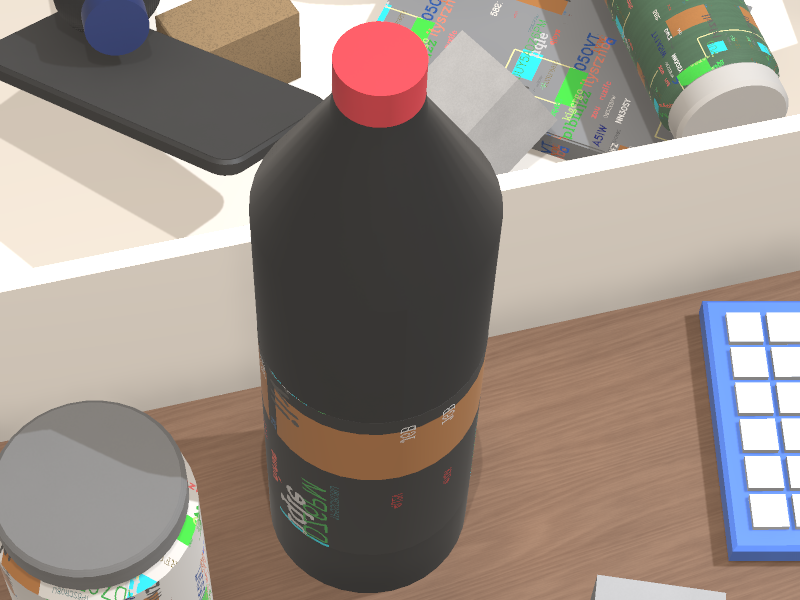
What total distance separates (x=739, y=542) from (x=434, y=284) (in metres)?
0.266

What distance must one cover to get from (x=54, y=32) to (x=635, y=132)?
0.289m

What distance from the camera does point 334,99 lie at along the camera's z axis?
1.955 feet

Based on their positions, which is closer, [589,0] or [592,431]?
[592,431]

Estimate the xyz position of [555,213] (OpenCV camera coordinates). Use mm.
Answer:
(68, -38, 821)

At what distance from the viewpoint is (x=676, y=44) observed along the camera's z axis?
893 millimetres

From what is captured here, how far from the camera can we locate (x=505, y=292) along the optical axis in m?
0.866

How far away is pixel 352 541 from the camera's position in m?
0.782

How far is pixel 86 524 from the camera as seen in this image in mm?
682

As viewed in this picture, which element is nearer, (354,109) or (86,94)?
(354,109)

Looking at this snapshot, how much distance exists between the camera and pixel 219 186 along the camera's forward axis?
3.072 ft

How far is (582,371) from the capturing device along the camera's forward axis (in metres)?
0.888

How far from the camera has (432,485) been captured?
75.4 centimetres

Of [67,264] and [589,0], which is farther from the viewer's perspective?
[589,0]

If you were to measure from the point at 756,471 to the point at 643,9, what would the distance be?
232 mm

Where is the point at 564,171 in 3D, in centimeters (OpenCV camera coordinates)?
(7.0, -5.5, 80.2)

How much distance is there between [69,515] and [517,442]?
0.253m
